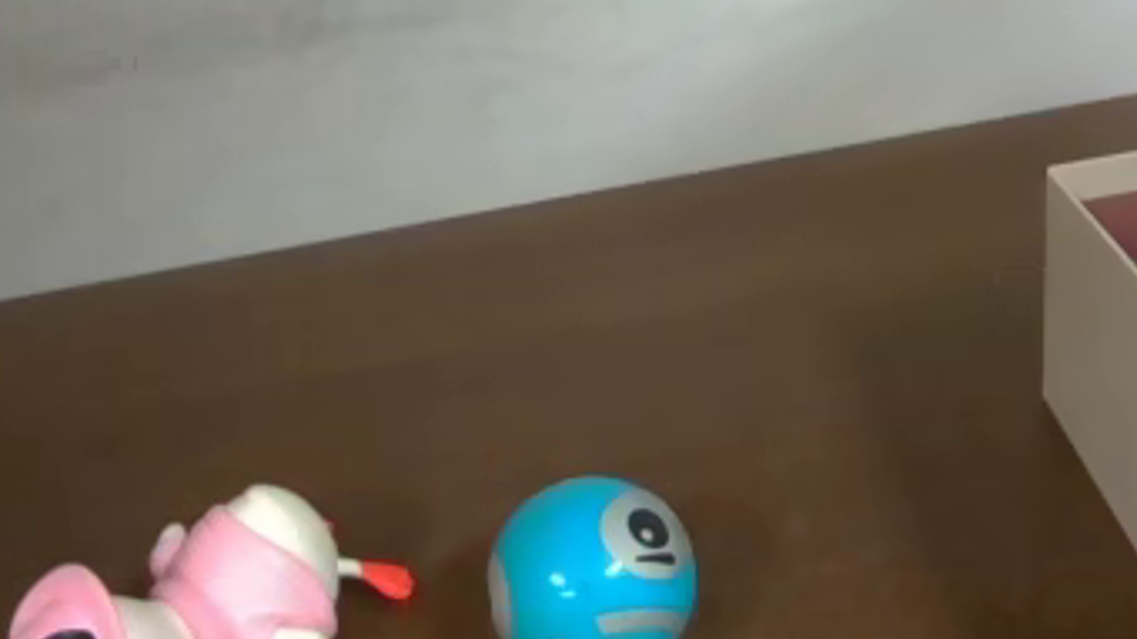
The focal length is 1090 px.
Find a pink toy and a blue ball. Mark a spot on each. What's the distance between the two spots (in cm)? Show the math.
Pink toy: at (232, 627), depth ≈ 32.0 cm
Blue ball: at (590, 563), depth ≈ 28.8 cm
Gap across the image ≈ 11.1 cm
Depth gap = 32.0 - 28.8 = 3.2 cm
Total distance = √(gap across the image² + depth gap²) = √(11.1² + 3.2²) = 11.6 cm
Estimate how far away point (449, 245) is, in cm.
60.6
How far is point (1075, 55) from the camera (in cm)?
61.1
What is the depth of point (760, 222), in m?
0.564
